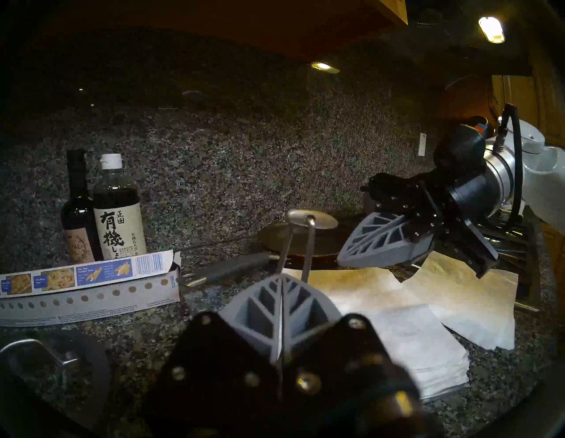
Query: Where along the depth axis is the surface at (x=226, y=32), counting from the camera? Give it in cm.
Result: 38.0 cm.
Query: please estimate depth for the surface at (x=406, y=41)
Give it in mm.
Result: Roughly 632 mm from the viewpoint.
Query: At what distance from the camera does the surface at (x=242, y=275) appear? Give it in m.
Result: Approximately 0.366 m.
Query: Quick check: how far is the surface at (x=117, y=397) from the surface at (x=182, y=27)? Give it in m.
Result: Around 0.564 m.
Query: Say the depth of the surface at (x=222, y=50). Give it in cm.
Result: About 40.5 cm.
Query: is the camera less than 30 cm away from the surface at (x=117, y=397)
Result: yes
